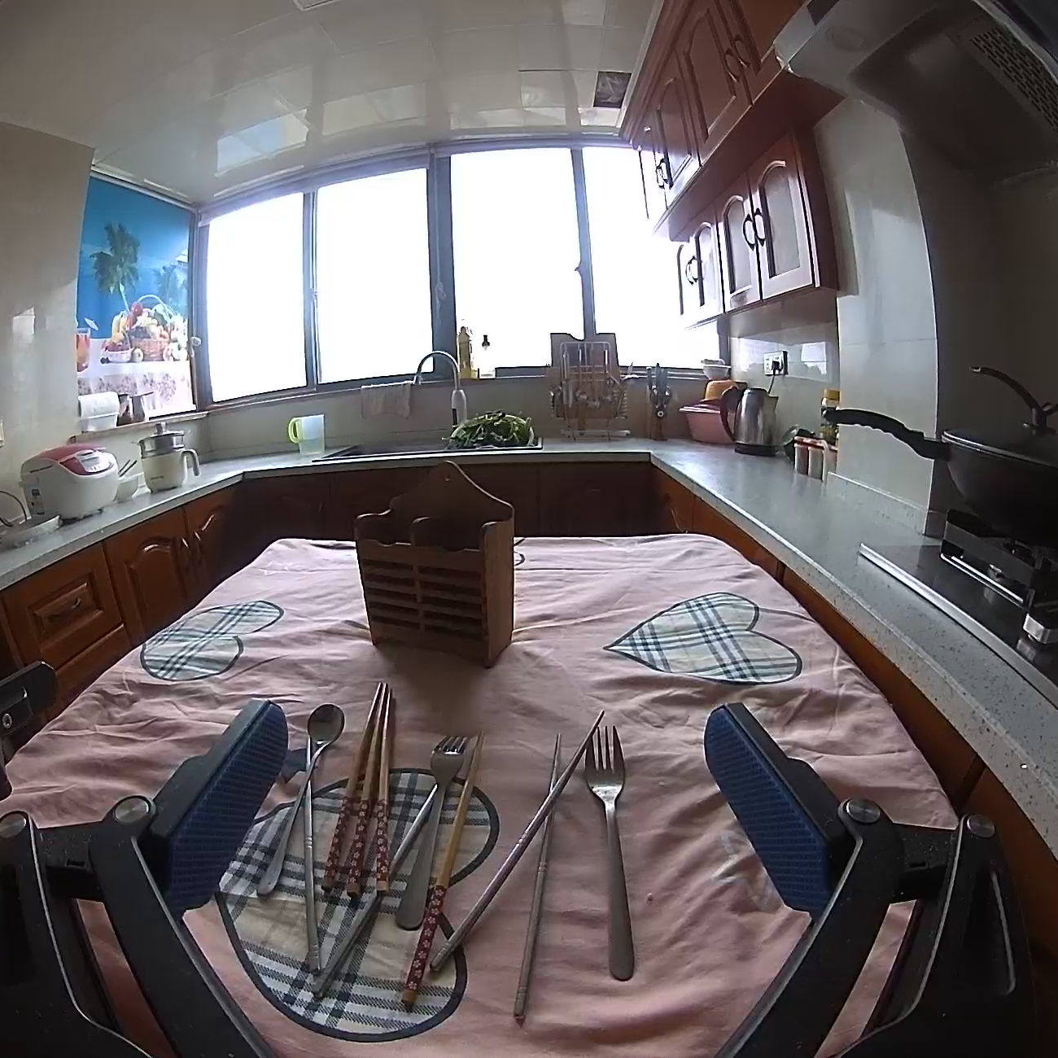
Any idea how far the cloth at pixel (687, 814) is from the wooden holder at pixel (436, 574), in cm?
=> Approximately 30.3 centimetres.
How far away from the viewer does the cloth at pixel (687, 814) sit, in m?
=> It's about 0.271 metres away.
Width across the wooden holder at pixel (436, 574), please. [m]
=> Best guess: 0.159 metres.
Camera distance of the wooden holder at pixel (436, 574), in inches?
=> Its depth is about 18.5 inches.
